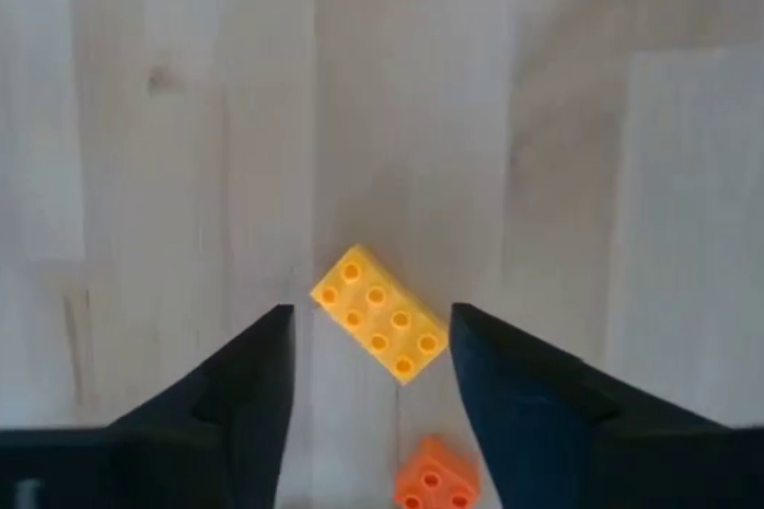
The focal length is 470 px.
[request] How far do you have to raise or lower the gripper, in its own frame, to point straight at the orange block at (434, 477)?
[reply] 136 millimetres down
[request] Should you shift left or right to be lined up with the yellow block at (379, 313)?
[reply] right
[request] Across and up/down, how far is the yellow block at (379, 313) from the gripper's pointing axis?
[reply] 16 millimetres right, 52 millimetres down
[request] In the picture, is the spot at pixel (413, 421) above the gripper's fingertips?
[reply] no
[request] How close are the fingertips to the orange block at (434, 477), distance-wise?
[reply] 166 millimetres
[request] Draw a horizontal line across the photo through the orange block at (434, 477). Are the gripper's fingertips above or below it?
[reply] above
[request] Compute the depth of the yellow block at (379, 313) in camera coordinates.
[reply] 224 millimetres
